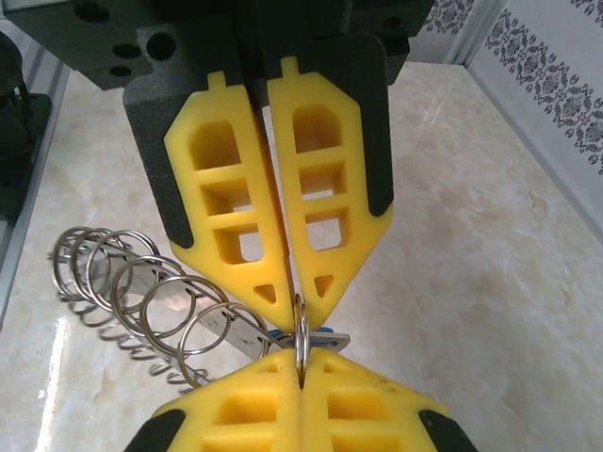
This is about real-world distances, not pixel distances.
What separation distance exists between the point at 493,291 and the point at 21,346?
0.473 meters

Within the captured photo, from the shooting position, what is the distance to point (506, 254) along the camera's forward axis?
1.528ft

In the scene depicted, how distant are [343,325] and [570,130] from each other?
0.514 metres

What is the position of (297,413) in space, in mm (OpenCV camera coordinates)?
(-1, 31, 63)

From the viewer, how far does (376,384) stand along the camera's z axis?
0.236ft

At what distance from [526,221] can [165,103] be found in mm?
547

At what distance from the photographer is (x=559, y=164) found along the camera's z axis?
0.604 m

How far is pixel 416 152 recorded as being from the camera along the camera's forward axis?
55.6 cm

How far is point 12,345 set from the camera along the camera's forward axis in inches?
11.99

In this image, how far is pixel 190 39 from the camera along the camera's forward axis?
0.078 m

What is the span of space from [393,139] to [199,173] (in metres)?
0.520

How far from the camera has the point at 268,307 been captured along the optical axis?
0.094 metres

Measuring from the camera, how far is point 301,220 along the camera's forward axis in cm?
8.8

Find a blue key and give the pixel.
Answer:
(276, 333)

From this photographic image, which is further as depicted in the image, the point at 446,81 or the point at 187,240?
the point at 446,81

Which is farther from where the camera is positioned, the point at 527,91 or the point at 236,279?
the point at 527,91

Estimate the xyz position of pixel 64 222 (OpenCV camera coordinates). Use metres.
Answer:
(-0.245, -0.008, 0.379)
